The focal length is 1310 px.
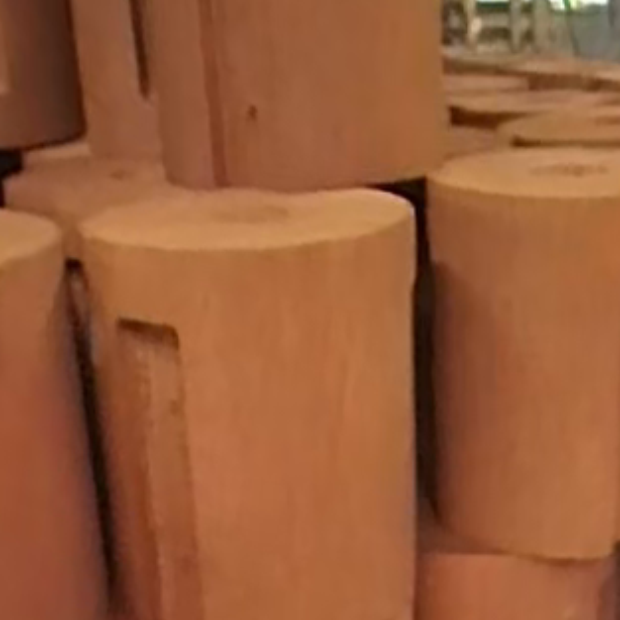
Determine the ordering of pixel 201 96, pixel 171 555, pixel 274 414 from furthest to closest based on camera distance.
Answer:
pixel 201 96
pixel 171 555
pixel 274 414

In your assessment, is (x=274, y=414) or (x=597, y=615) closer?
(x=274, y=414)

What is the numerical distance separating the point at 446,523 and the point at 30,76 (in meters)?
0.210

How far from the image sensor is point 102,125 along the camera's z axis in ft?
1.478

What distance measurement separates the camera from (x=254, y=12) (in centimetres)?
34.3

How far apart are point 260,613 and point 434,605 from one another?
7.6 centimetres

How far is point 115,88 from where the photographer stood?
436 mm

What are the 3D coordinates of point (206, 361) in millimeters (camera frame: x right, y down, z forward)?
(-23, 12, 297)

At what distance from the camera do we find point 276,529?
0.303 m

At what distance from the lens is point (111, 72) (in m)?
0.434

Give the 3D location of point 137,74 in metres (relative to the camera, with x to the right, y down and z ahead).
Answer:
(-0.054, -0.073, 0.423)

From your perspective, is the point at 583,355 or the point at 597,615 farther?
the point at 597,615

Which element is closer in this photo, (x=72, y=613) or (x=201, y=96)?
(x=72, y=613)

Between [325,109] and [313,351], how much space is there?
0.076 meters

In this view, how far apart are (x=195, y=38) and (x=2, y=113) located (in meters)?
0.123

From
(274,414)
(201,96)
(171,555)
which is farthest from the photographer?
(201,96)

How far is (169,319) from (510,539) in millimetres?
120

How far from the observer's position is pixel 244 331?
0.291 m

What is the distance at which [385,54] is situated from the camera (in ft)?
1.114

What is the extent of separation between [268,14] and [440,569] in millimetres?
156

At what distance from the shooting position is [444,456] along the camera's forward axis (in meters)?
0.359

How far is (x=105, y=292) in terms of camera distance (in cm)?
30.4

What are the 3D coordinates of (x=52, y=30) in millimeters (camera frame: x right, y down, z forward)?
(-84, -91, 447)
